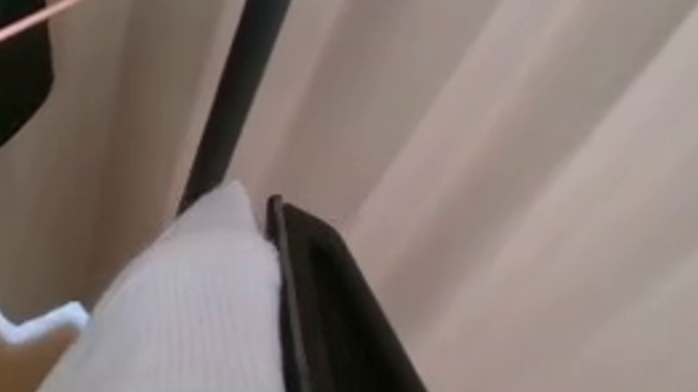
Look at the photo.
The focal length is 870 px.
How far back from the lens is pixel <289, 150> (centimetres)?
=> It's roughly 105.3 cm from the lens.
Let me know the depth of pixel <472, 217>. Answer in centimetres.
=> 104.4 cm.
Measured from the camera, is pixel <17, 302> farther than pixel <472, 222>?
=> yes
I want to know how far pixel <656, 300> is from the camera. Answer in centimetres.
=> About 109.5 cm.
